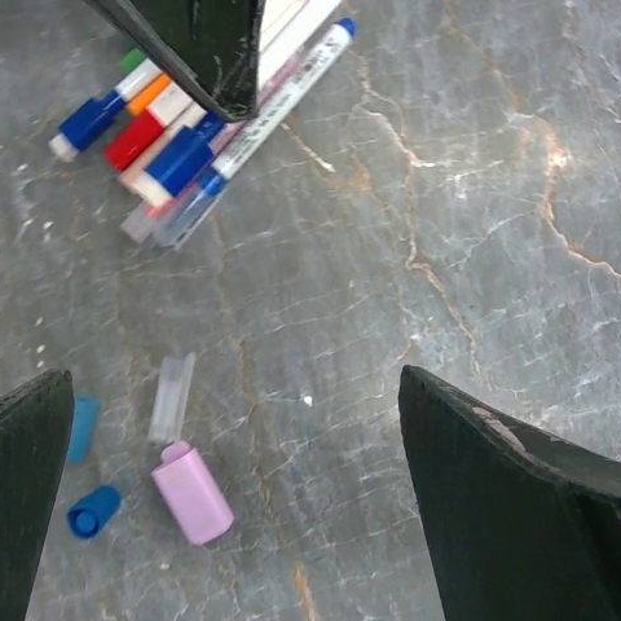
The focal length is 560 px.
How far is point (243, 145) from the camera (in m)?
0.26
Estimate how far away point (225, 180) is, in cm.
26.0
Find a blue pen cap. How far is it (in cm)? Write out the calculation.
Pixel: (82, 128)
Edges: (69, 140), (118, 96)
Size in the image = sqrt((118 - 69)^2 + (140 - 96)^2) = 66 px
True size: about 3.1 cm
Depth = focal length * true size / size in the image = 560 * 3.1 / 66 = 26.3 cm
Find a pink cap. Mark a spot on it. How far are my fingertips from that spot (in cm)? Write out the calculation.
Where the fingertips would meet: pixel (234, 382), depth: about 14.9 cm
Pink cap: pixel (185, 481), depth: about 25.2 cm
Forward = object depth - fingertip depth = 25.2 - 14.9 = 10.3 cm
Right of the fingertips: about -2.3 cm
Down from the fingertips: about 5.8 cm
Total distance = sqrt(forward^2 + right^2 + down^2) = sqrt(10.3^2 + (-2.3)^2 + 5.8^2) = 12.0 cm
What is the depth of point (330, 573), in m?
0.27
